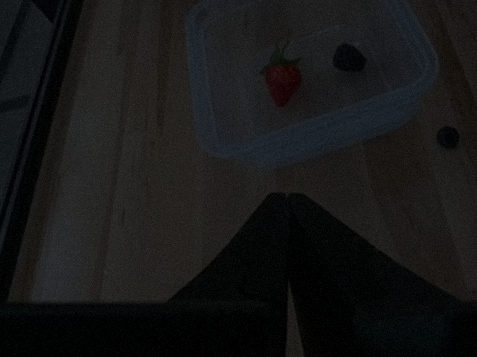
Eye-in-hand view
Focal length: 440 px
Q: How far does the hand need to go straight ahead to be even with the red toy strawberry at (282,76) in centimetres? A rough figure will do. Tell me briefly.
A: Roughly 26cm.
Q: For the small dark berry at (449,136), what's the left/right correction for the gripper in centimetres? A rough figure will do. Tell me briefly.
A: 13cm to the right or so.
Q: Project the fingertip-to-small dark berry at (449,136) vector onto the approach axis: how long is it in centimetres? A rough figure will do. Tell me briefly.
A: Close to 19cm.
